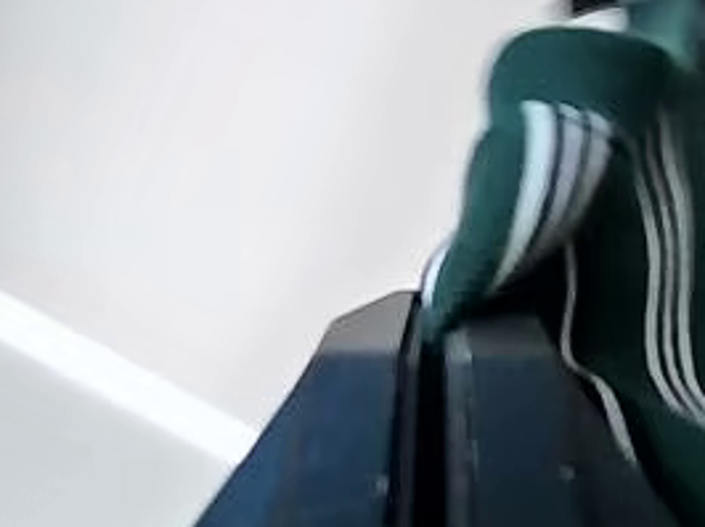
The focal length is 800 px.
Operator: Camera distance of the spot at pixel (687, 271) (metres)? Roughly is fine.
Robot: 0.11 metres, roughly.
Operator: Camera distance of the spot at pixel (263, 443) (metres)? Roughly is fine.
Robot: 0.07 metres, roughly.
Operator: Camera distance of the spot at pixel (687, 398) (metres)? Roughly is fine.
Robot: 0.10 metres, roughly.
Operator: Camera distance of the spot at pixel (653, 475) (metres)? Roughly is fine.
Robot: 0.08 metres, roughly.
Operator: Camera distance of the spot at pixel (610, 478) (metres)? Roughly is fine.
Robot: 0.06 metres, roughly.
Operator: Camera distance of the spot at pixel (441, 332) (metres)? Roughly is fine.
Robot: 0.08 metres, roughly.
